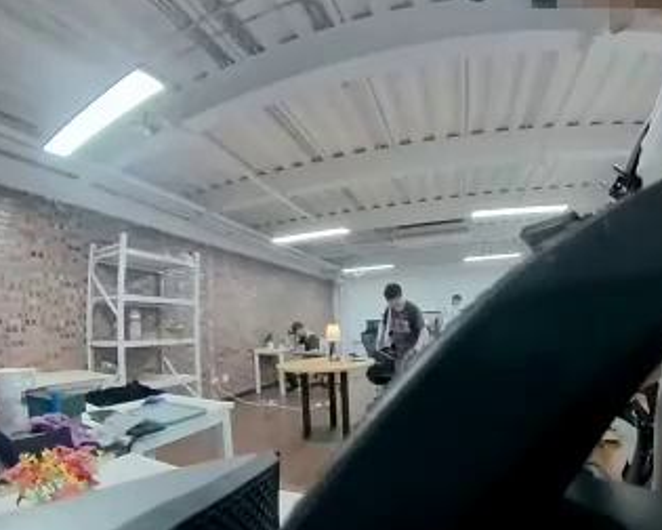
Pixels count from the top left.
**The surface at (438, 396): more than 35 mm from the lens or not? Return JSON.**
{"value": true}

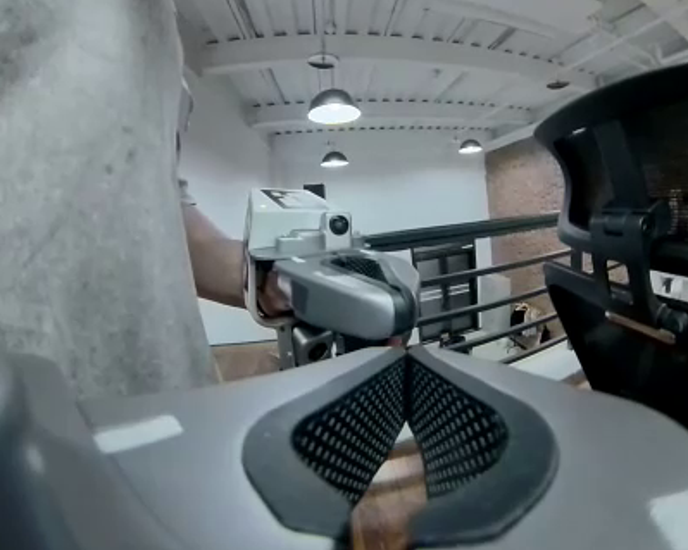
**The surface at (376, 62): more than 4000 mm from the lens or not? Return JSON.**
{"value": false}

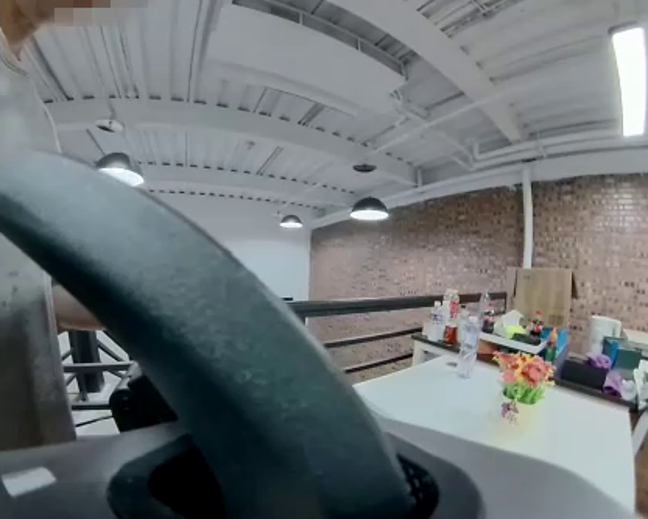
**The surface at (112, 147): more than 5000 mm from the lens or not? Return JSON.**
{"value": false}

